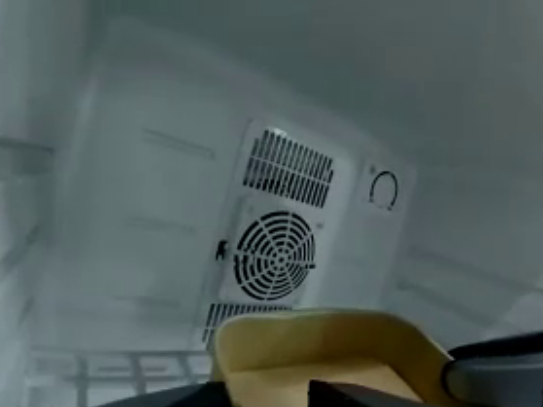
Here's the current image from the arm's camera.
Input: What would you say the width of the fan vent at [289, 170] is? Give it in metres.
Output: 0.047 m
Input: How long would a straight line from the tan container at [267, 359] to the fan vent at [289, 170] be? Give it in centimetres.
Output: 15.7 cm or so.
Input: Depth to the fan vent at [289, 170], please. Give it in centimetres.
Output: It's 24.6 cm away.
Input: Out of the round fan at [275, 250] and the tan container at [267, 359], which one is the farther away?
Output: The round fan is farther.
